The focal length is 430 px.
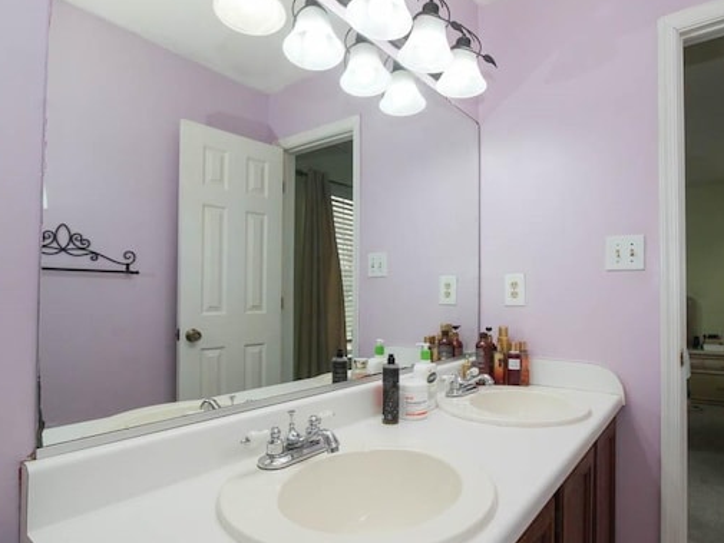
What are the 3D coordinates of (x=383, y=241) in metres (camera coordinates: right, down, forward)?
(0.08, -0.10, 1.47)

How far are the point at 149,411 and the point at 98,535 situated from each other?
260 millimetres

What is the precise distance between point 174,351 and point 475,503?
2.14 feet

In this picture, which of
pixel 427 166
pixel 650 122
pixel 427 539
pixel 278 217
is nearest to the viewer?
pixel 427 539

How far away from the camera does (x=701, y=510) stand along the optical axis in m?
2.11

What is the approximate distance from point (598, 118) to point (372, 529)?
146cm

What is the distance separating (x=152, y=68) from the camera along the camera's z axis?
906 millimetres

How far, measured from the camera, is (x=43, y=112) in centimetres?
70

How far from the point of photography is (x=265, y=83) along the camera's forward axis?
3.59 feet

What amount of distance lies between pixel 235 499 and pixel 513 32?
1835 mm

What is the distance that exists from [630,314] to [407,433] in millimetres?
884

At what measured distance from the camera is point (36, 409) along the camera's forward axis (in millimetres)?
669

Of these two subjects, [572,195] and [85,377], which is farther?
[572,195]

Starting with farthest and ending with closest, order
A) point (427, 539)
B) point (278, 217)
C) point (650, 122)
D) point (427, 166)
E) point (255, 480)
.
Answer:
point (427, 166) → point (650, 122) → point (278, 217) → point (255, 480) → point (427, 539)

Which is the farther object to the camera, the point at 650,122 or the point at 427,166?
the point at 427,166

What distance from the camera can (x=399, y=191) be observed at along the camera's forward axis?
155cm

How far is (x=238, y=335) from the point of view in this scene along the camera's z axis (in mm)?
1022

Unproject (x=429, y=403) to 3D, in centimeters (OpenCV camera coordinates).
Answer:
(19, 37, 120)

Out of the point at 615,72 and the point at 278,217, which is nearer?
the point at 278,217

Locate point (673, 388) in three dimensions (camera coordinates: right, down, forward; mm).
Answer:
(975, 368, 1278)

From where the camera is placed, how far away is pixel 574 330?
148 cm

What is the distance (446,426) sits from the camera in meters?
1.09

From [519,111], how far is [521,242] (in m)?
0.52
